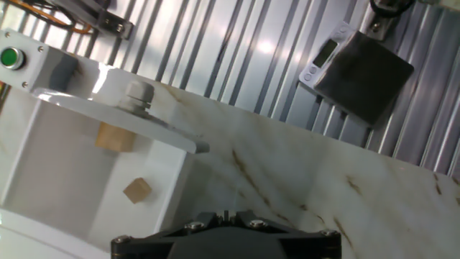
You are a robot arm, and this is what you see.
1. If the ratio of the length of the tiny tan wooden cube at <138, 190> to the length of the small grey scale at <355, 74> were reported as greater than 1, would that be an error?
yes
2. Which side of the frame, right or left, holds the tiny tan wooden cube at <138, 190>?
left
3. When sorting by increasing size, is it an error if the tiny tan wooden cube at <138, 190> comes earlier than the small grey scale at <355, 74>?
no
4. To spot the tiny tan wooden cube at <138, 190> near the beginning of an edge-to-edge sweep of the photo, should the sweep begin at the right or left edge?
left
